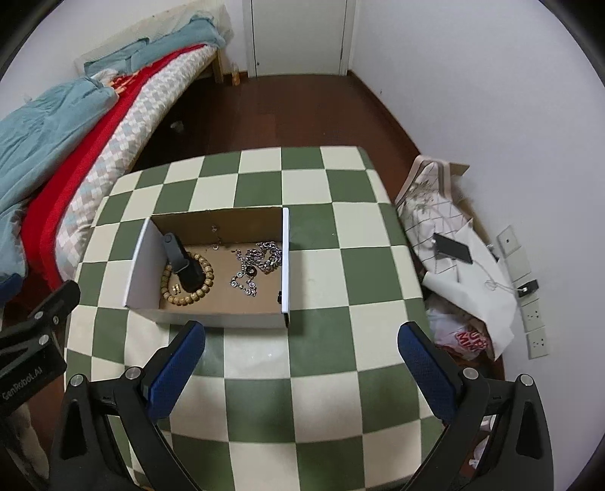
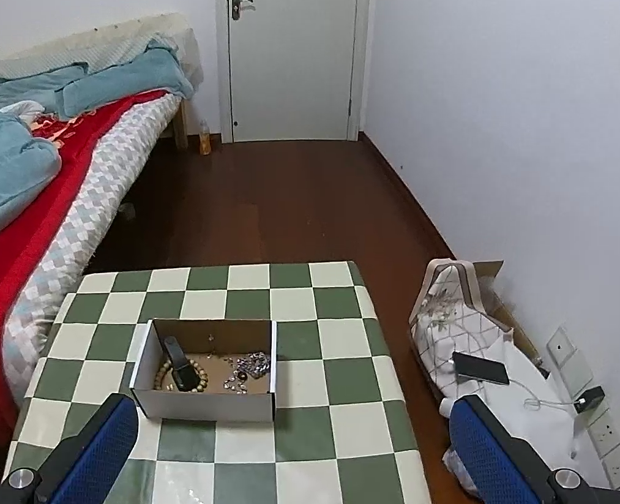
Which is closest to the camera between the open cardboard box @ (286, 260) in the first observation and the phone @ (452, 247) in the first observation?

The open cardboard box.

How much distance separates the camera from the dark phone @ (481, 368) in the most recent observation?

824 millimeters.

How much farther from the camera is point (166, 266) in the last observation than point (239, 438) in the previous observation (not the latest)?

1199 millimeters.

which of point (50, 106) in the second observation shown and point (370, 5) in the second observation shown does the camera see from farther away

Point (370, 5) in the second observation shown.

